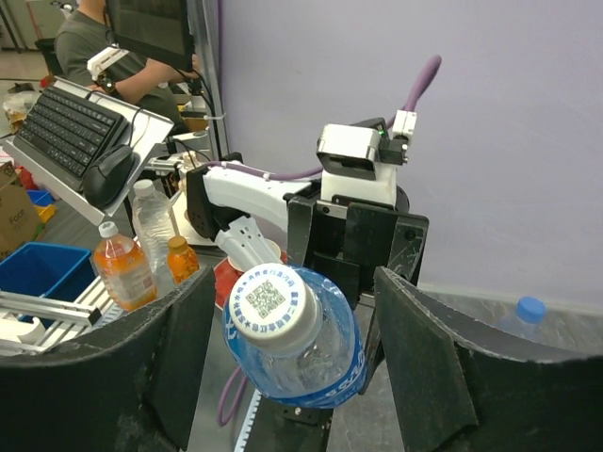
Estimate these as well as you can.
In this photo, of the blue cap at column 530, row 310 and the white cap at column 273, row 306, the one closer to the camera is the white cap.
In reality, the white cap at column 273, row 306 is 28mm wide.
